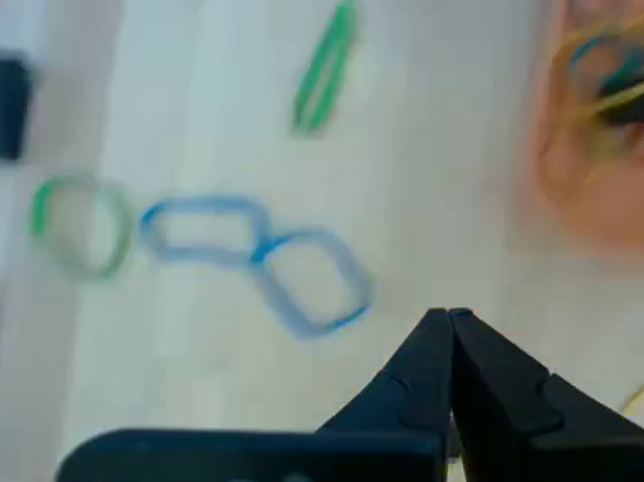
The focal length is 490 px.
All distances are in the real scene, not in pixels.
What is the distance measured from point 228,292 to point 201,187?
0.061m

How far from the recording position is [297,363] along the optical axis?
27.1 cm

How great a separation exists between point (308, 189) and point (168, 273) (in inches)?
3.64

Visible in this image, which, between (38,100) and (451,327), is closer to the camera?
(451,327)

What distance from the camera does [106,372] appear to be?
0.293 metres

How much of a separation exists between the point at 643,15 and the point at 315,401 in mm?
268

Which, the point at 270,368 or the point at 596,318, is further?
the point at 270,368

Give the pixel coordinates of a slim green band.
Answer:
(326, 62)

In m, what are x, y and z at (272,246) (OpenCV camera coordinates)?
(-0.026, 0.003, 0.275)

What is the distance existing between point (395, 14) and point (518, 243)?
0.141 meters

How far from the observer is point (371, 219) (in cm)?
26.4

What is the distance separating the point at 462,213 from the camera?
25.4cm

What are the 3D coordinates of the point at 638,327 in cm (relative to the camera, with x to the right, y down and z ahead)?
(16.5, 4.5, 23.5)

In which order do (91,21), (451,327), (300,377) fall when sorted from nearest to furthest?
(451,327) < (300,377) < (91,21)

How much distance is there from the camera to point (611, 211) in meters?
0.235

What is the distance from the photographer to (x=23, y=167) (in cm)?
30.5

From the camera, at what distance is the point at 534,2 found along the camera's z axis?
0.249 metres

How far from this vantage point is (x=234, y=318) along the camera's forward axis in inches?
10.96
